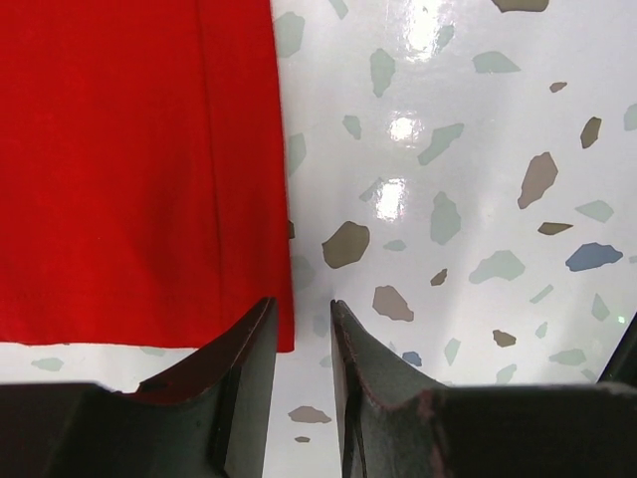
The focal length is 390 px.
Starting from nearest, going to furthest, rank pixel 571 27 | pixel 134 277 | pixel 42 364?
pixel 571 27, pixel 134 277, pixel 42 364

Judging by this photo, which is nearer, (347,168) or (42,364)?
(347,168)

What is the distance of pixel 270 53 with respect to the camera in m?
0.121

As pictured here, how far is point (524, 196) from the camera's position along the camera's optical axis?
5.63 inches

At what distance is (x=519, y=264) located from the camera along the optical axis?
0.156 m

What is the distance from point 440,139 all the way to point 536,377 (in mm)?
127

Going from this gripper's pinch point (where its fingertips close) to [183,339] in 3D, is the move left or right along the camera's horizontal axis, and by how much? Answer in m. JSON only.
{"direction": "left", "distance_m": 0.053}

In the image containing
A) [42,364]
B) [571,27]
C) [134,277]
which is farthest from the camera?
[42,364]

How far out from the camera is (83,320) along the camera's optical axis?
162 mm

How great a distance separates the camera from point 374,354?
0.090m

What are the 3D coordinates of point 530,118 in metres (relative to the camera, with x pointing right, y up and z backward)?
(0.070, 0.042, -0.131)

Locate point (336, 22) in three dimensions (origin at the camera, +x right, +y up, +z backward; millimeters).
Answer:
(4, 67, -118)

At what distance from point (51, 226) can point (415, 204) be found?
0.136 meters

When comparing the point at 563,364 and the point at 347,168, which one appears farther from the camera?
the point at 563,364

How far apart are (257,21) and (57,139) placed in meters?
0.078

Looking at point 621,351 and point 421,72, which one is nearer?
point 421,72

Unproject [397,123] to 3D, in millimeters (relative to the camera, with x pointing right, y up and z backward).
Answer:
(25, 40, -131)

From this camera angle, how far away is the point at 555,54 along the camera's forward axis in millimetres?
122

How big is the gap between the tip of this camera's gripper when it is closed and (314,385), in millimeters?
56

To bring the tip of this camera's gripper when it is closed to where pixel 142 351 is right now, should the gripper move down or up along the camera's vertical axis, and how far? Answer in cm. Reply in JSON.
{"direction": "down", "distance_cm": 2.4}

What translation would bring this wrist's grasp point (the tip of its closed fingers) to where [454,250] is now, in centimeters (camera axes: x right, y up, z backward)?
(5.9, 2.1, -0.4)

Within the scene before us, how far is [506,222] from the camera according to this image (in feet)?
0.484

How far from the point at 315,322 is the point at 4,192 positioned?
0.411 ft

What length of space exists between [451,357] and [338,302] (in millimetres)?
73

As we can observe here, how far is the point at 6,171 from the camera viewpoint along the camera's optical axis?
5.25 inches

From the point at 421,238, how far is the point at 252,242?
0.065m

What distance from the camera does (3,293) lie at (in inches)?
6.04
